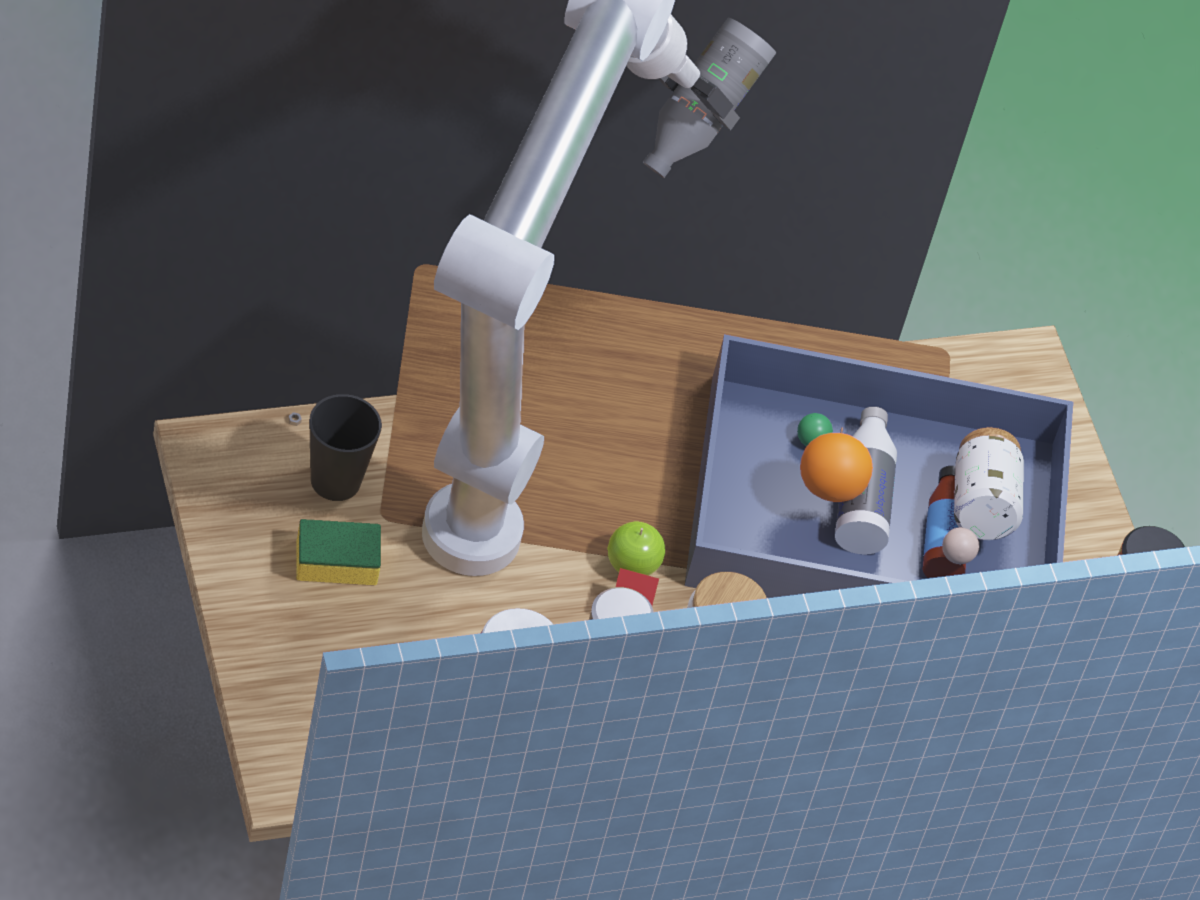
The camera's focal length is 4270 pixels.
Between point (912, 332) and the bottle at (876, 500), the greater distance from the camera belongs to point (912, 332).
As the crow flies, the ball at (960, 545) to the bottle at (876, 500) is 0.11 meters.
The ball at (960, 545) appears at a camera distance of 4.63 meters.
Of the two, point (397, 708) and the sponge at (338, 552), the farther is the sponge at (338, 552).
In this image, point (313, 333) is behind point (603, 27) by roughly 0.80 meters.
